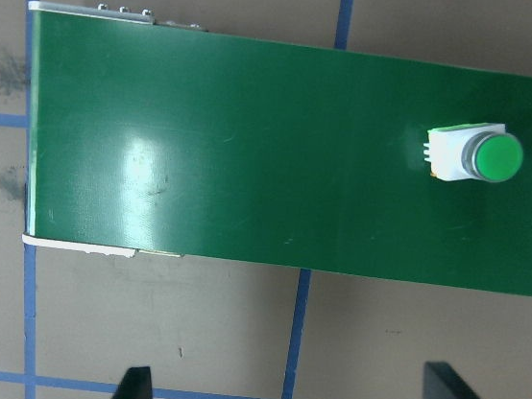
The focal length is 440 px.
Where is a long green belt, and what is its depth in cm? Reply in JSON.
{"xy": [181, 141], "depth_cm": 30.3}
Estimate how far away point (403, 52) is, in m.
0.353
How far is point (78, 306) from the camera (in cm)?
39.9
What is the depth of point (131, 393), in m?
0.125
